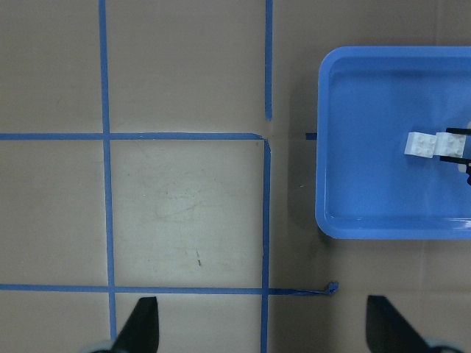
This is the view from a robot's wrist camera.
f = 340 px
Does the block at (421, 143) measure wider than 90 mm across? no
